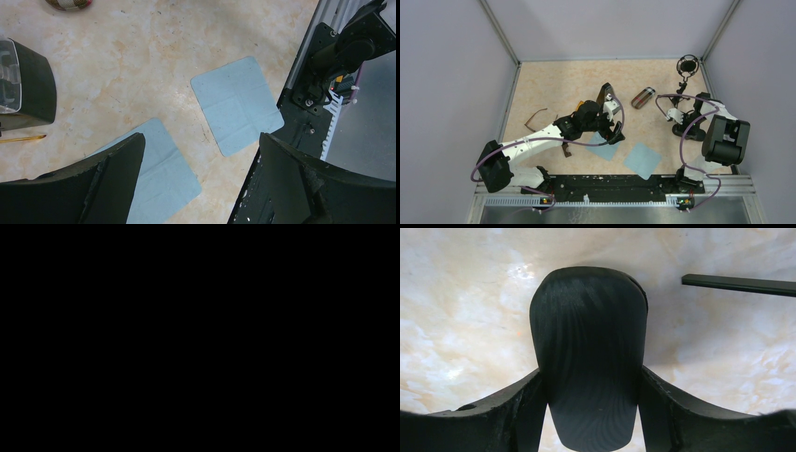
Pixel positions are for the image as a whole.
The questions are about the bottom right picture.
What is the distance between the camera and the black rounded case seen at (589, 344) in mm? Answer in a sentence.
Measured from the camera, the black rounded case seen at (589, 344) is 108 mm away.
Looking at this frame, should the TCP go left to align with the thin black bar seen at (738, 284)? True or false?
False.
